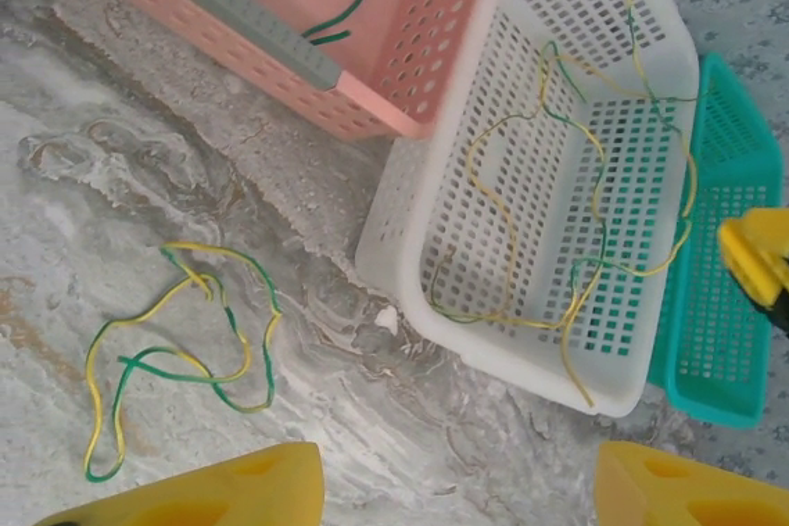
Gripper direction (vertical, image) to get closer to the pink basket at 416,58: up.
Horizontal direction the white basket at 416,225 must be moved in the image to align with the gripper: right.
To come in line with the gripper, the pink basket at 416,58 has to travel across the image to the right.
